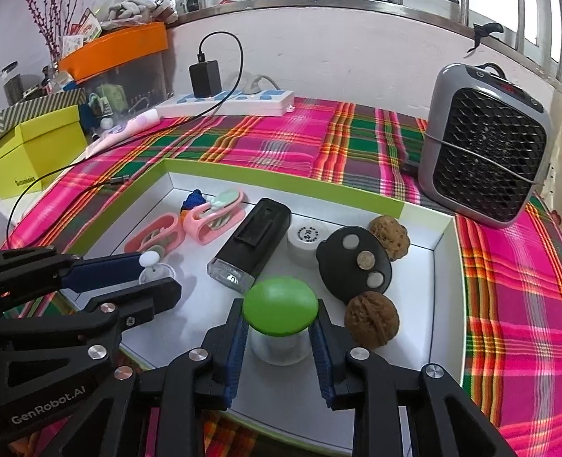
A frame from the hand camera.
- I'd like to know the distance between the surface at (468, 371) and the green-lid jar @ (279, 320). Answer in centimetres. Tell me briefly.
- roughly 12.1 cm
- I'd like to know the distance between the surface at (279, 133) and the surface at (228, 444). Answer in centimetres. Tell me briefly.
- roughly 31.7 cm
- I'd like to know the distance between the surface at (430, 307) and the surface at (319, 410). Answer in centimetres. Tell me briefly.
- roughly 9.2 cm
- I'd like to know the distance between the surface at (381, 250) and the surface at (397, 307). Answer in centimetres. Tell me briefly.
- roughly 3.6 cm
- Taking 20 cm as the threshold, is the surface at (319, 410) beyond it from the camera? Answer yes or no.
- No
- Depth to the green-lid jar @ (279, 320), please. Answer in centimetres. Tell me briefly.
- 9.7 cm or so.
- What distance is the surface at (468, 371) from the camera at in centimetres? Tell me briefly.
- Looks like 9.9 cm.
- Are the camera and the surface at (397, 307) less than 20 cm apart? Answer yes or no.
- Yes
